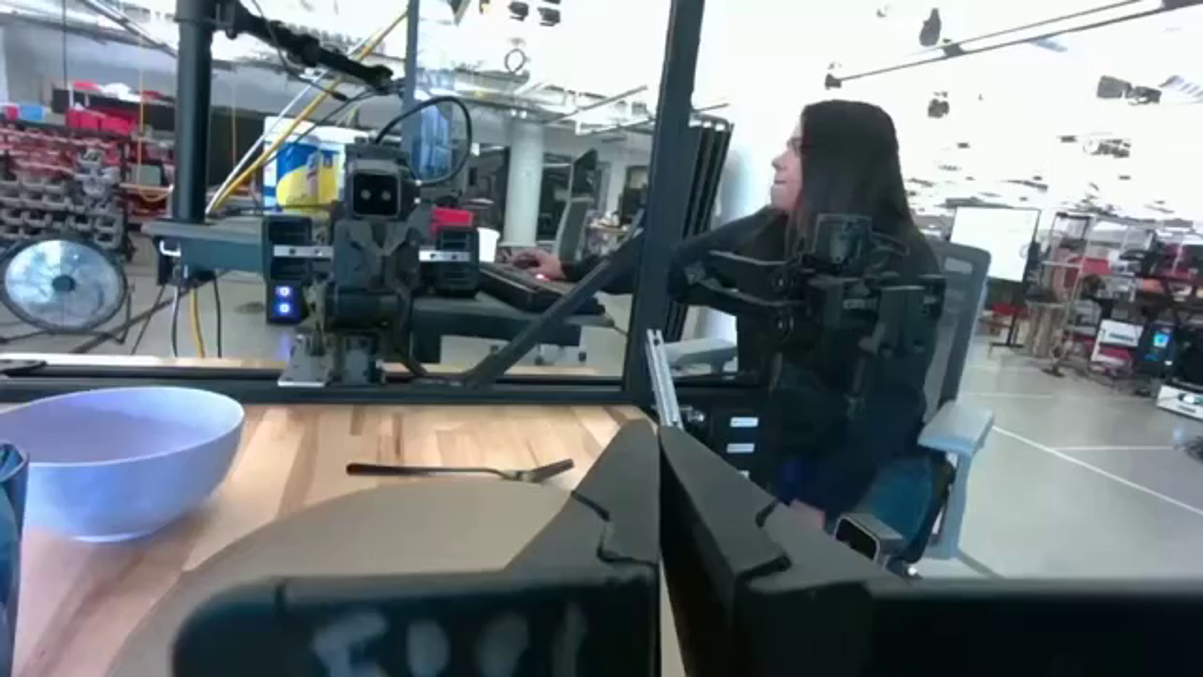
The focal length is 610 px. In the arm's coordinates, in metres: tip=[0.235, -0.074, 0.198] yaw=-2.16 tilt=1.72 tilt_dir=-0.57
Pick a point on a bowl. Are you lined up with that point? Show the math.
Bowl: at (94, 486)
Where the gripper would land if it went straight down: below the picture
Error right in the picture ≈ -0.283 m
Error up in the picture ≈ 0.211 m
Picture right, in the arm's axes = (cos(yaw), sin(yaw)) = (cos(-2.16), sin(-2.16)) = (-0.556, -0.831)
Picture up, in the arm's axes = (-sin(yaw), cos(yaw)) = (0.831, -0.556)
Move = error right * picture right + error up * picture up = -0.283 * (-0.556, -0.831) + 0.211 * (0.831, -0.556) = (0.333, 0.118) m
Goal = tip + move = (0.235, -0.074) + (0.333, 0.118) = (0.568, 0.044) m
Distance to move = sqrt(0.333^2 + 0.118^2) = 0.353 m
Lined up (within 0.02 m)? 0.353 >= 0.02, so no
